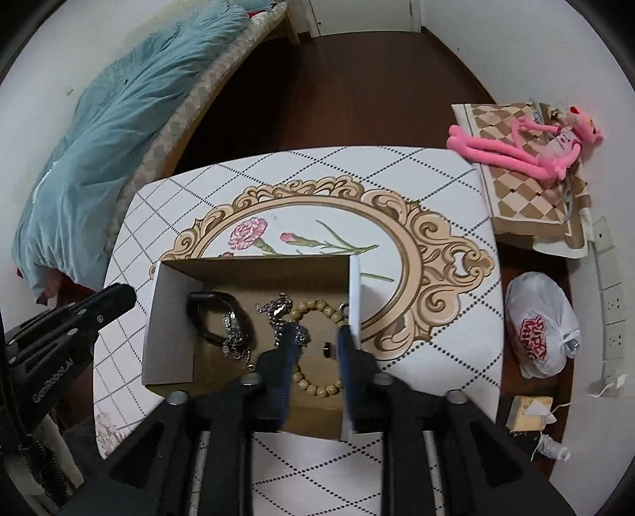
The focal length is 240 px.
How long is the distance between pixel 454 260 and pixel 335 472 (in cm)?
22.8

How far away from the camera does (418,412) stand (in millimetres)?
62

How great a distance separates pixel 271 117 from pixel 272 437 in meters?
1.226

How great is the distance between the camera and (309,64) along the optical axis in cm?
115.8

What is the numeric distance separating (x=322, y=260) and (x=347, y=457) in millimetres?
176

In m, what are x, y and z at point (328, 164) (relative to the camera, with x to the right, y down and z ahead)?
(0.015, -0.124, 0.271)

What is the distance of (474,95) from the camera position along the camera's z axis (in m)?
0.824

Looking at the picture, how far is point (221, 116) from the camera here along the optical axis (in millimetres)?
1127

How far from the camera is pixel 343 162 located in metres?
0.268

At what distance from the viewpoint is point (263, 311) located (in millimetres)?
229

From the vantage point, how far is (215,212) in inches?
11.38

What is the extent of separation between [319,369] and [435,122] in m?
1.060

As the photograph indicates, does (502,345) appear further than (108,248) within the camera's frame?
No

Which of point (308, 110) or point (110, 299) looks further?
point (308, 110)

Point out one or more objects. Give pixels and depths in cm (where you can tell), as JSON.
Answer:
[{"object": "white cardboard box", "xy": [167, 318], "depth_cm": 19.9}, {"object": "white plastic bag", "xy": [540, 326]}, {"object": "silver chain", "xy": [236, 337]}, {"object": "wooden bead bracelet", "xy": [314, 390]}, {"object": "black bracelet", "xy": [210, 318]}, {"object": "pink plush toy", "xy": [528, 147]}]

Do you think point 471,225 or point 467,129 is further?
point 467,129

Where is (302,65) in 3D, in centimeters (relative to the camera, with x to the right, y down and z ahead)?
(-8.8, -132.1, 117.2)

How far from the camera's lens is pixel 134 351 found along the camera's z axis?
0.256 meters
